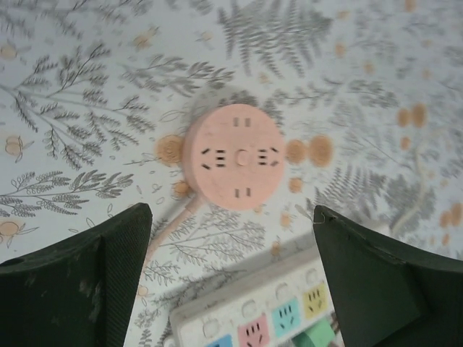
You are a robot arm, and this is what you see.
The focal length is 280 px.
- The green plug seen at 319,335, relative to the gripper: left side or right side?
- right
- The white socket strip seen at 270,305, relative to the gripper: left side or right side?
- right
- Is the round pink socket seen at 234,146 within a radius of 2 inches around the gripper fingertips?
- no
